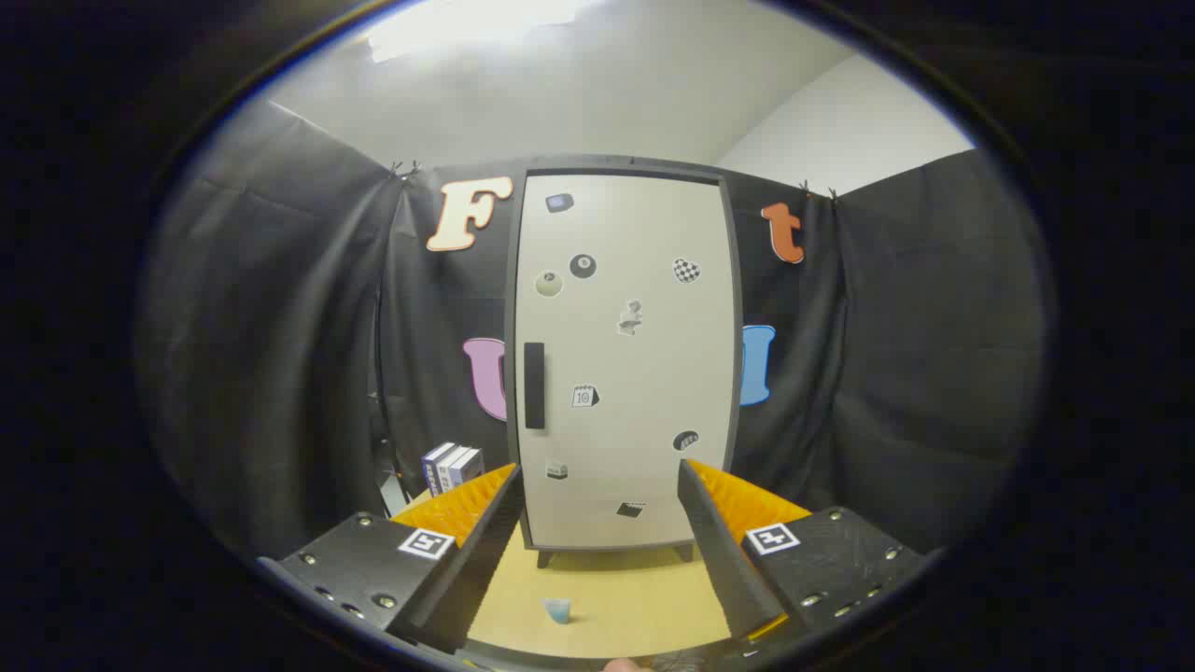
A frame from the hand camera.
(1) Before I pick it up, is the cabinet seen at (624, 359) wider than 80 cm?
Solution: No.
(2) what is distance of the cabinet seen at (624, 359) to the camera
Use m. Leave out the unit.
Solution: 0.434
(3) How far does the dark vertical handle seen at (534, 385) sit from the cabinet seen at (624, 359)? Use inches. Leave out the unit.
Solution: 5.2
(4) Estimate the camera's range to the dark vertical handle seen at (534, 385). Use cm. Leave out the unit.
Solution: 41.7
